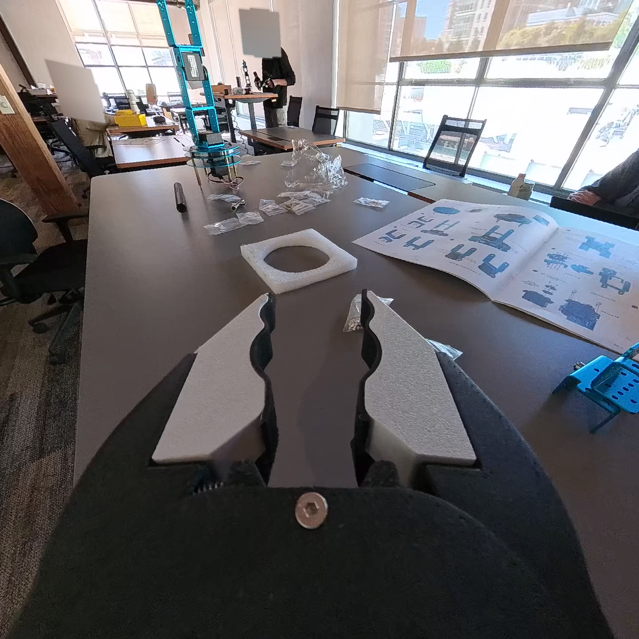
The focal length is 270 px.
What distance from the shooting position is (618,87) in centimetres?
226.6

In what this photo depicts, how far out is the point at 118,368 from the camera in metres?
0.23

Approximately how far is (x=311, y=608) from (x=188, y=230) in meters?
0.50

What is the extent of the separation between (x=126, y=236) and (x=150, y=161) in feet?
7.62

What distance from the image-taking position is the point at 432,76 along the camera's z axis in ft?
11.34

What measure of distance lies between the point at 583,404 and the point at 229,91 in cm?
477.5

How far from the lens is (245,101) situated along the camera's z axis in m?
3.57

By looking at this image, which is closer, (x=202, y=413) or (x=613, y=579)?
(x=202, y=413)

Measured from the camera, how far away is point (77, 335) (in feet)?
5.80

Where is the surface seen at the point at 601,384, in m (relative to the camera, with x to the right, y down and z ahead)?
(0.195, 0.045, 0.190)

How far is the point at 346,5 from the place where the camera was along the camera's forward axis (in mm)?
3917

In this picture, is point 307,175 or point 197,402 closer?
point 197,402

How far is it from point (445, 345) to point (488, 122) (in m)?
4.11

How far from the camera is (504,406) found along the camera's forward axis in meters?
0.21

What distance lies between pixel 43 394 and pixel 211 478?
2020mm

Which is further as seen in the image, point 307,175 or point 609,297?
point 307,175

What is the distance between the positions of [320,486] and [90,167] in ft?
10.63

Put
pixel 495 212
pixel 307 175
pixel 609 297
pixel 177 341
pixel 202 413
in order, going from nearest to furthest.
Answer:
pixel 202 413, pixel 177 341, pixel 609 297, pixel 495 212, pixel 307 175

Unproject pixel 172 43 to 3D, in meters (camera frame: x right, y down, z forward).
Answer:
(-0.262, -0.491, 0.489)

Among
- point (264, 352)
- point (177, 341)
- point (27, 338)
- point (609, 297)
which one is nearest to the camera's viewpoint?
point (264, 352)

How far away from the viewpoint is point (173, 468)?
0.06 m

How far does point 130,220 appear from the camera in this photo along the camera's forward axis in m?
0.48

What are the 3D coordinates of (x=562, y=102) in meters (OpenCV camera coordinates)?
(2.286, -2.037, 2.583)
